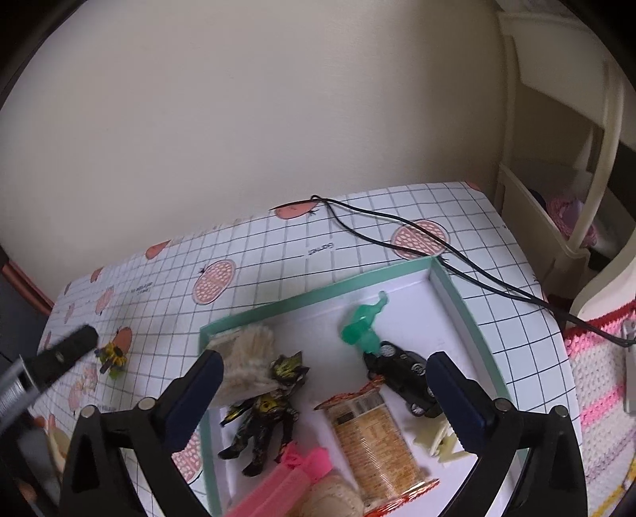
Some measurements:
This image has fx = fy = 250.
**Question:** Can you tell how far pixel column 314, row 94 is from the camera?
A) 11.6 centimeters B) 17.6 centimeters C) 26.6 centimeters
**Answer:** C

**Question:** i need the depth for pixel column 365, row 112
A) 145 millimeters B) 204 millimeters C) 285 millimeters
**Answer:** C

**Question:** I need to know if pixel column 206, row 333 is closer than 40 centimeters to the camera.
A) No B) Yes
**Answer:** B

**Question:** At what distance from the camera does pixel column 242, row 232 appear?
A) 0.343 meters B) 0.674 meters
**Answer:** A

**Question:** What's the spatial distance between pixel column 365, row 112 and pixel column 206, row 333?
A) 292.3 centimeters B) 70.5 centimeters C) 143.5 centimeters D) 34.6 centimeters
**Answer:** D

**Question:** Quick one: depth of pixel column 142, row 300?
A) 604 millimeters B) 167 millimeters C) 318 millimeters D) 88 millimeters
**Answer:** C

